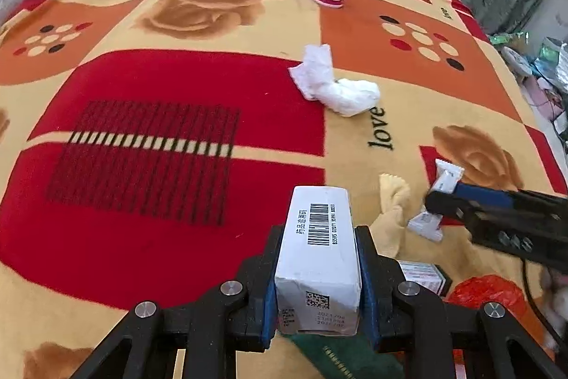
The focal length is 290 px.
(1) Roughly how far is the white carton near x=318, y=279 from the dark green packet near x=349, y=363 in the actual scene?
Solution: 10.8 cm.
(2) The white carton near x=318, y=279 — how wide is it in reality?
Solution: 2.7 cm.
